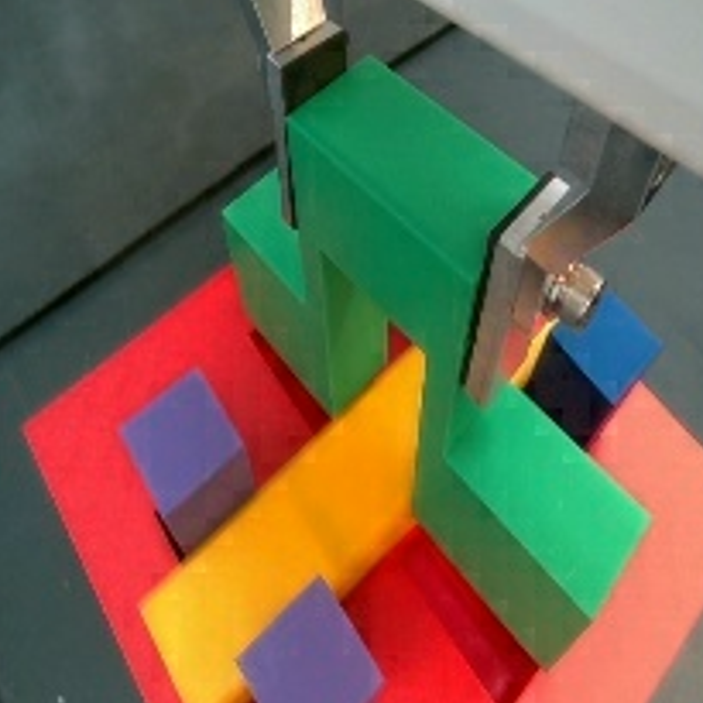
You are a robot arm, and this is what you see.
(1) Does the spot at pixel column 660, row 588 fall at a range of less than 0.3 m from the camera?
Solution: Yep
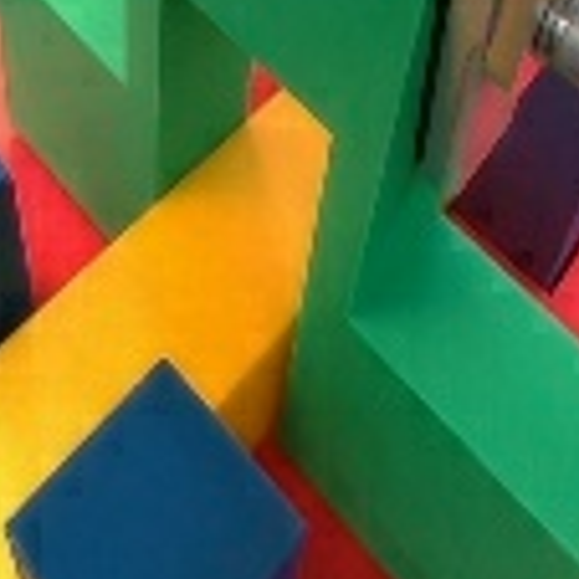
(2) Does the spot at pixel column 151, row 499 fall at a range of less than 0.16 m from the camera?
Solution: Yep
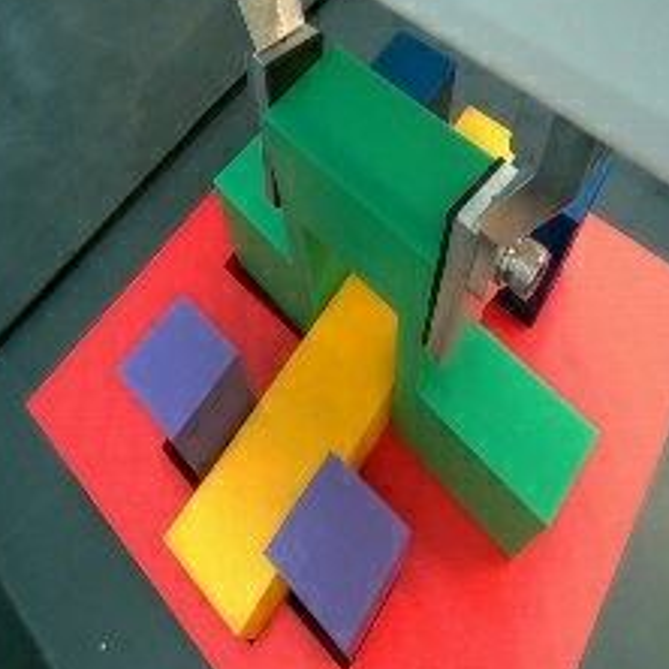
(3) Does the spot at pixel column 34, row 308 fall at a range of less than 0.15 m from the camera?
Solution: Nope
